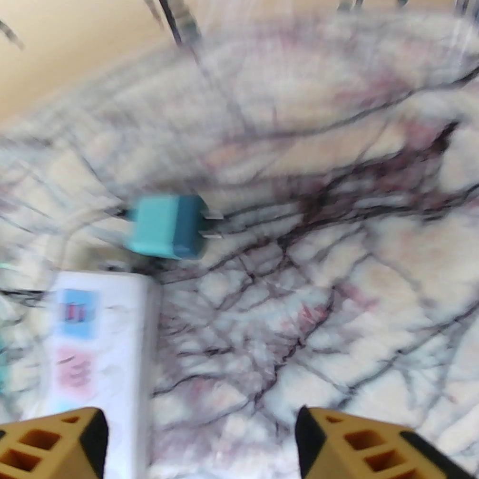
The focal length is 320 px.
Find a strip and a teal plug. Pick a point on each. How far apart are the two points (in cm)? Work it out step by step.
Strip: pixel (98, 338), depth ≈ 19.7 cm
Teal plug: pixel (167, 227), depth ≈ 20.5 cm
Difference across the image ≈ 8.7 cm
Depth difference = 20.5 - 19.7 = 0.8 cm
Distance = sqrt(difference across the image^2 + depth difference^2) = sqrt(8.7^2 + 0.8^2) = 8.7 cm
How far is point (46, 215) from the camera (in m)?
0.275
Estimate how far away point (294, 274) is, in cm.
20.3
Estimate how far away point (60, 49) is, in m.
0.277
